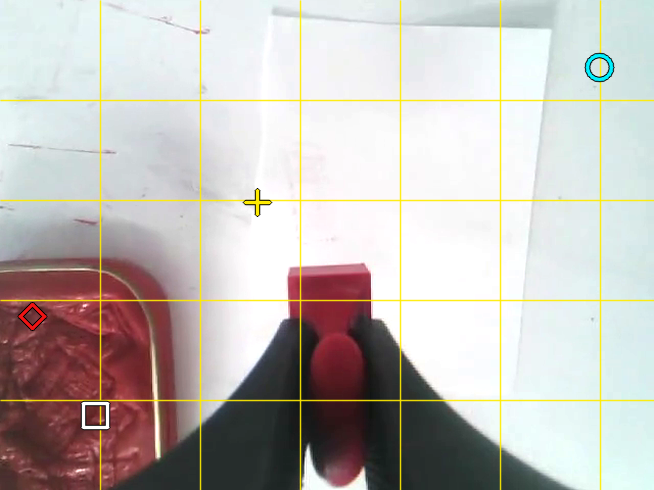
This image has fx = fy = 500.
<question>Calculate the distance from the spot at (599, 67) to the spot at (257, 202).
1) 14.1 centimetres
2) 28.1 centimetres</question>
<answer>1) 14.1 centimetres</answer>
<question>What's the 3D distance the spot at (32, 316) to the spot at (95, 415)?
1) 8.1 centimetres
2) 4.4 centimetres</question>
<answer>2) 4.4 centimetres</answer>
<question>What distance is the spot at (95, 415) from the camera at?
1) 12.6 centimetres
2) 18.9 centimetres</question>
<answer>2) 18.9 centimetres</answer>
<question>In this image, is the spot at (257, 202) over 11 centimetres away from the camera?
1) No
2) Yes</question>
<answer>2) Yes</answer>
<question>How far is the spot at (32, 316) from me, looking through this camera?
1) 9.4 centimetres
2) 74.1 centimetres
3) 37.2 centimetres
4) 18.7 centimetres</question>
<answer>4) 18.7 centimetres</answer>
